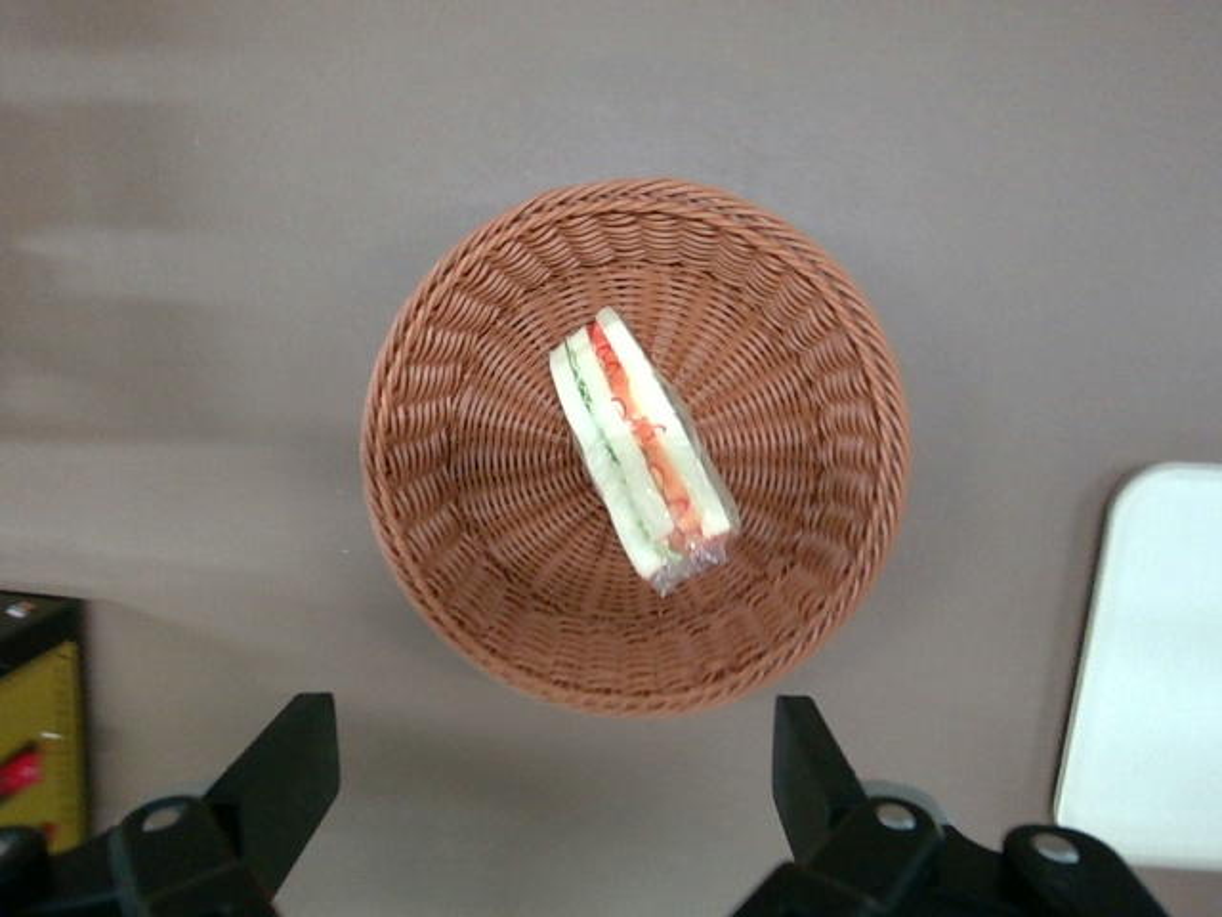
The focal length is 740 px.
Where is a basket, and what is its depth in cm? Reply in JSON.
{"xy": [459, 574], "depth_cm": 43.6}
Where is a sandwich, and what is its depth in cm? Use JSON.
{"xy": [640, 449], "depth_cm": 35.1}
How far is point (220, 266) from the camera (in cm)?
43.6
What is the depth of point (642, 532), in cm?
33.7
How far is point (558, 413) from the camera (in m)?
0.43
